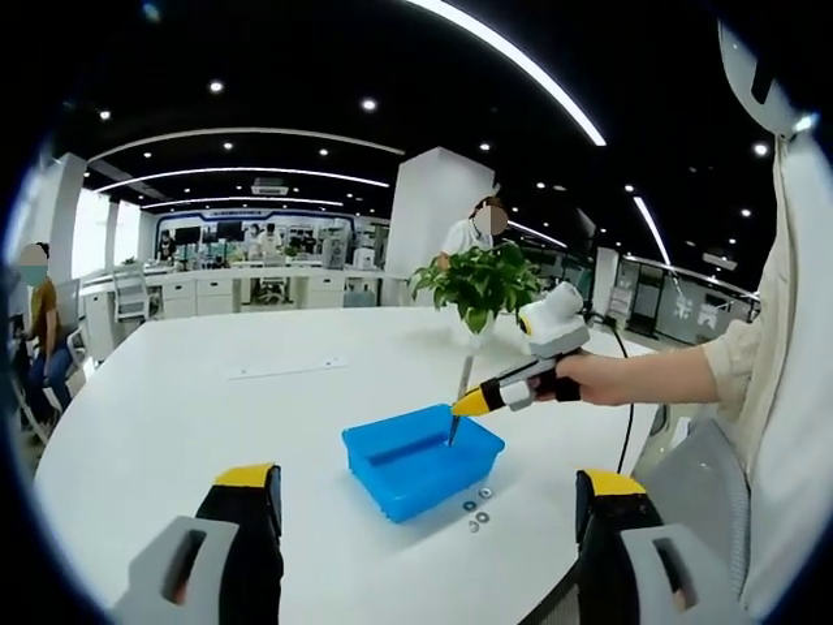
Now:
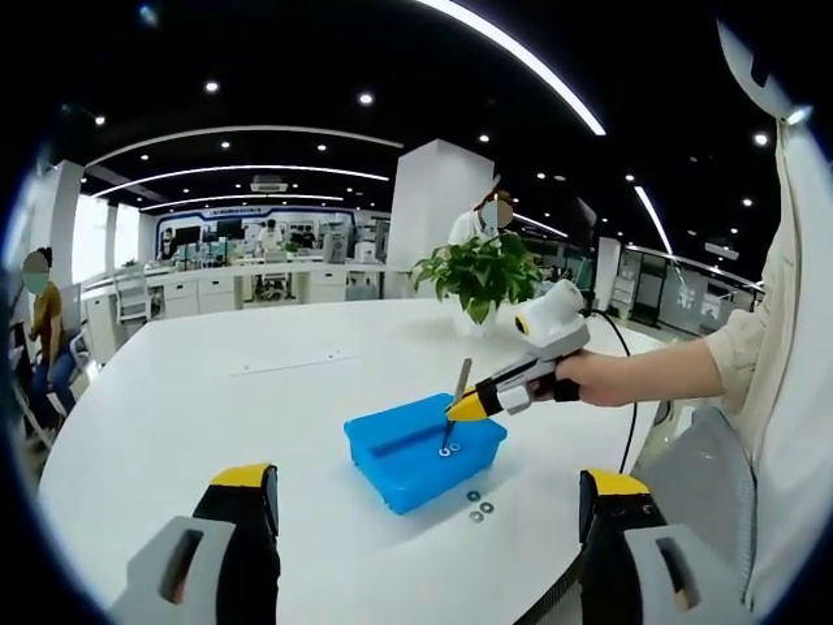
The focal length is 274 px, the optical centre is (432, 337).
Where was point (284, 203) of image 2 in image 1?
[284, 207]
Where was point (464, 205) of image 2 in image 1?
[462, 213]
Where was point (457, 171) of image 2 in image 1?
[457, 179]
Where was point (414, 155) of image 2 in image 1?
[415, 162]
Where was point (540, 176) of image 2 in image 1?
[540, 186]
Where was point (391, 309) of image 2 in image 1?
[388, 316]
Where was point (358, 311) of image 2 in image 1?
[356, 318]
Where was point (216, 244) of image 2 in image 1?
[216, 245]
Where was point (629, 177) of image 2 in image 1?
[628, 188]
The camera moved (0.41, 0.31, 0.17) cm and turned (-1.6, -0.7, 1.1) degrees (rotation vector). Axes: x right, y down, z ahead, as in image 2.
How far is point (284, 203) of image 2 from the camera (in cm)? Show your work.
In image 1: (284, 207)
Lens distortion: too large to triangulate
Estimated depth ≈ 473.5 cm
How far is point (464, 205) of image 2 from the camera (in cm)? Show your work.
In image 1: (462, 213)
Lens distortion: too large to triangulate
Estimated depth ≈ 296.4 cm
